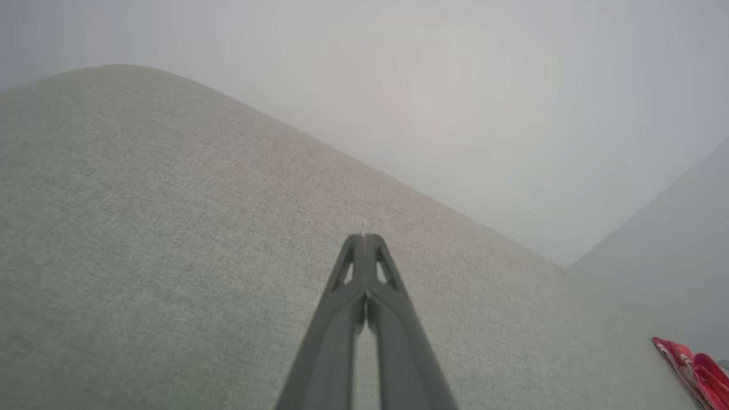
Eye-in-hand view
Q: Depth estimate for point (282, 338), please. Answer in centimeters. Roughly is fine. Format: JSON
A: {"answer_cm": 20}
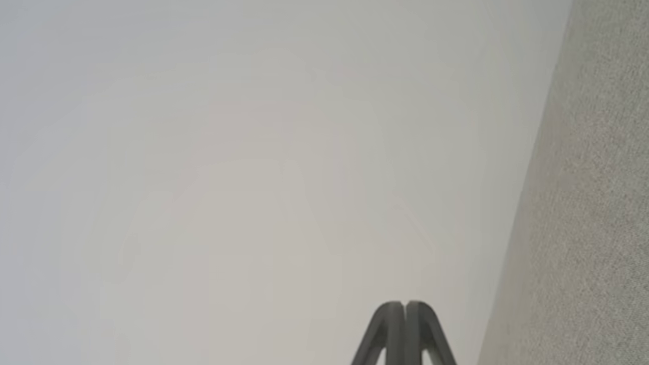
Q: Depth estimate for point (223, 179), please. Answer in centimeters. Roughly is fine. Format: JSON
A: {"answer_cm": 57}
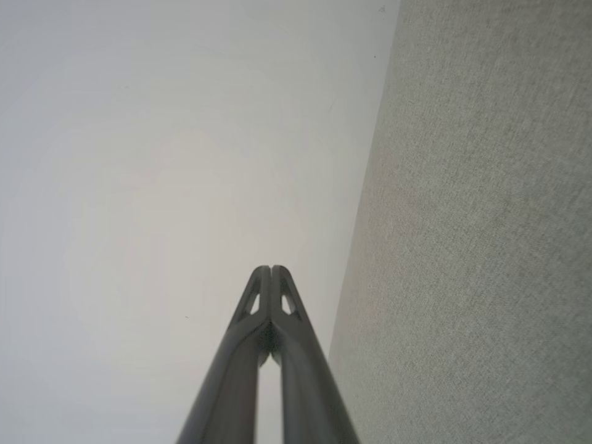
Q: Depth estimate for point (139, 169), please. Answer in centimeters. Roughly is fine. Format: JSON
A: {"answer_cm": 51}
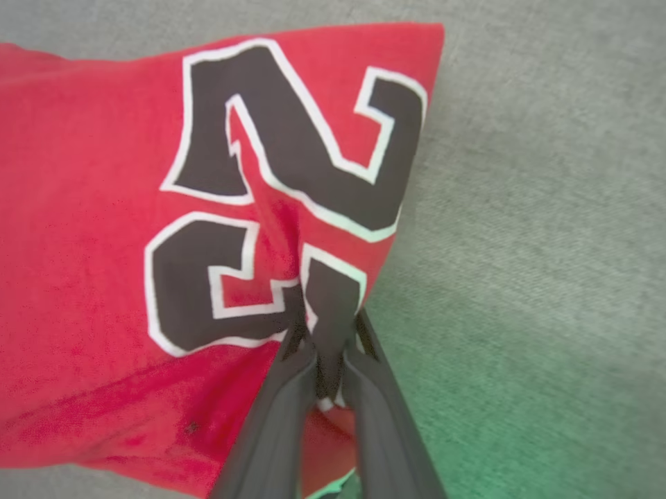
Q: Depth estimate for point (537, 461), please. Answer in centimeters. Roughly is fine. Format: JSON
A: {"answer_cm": 10}
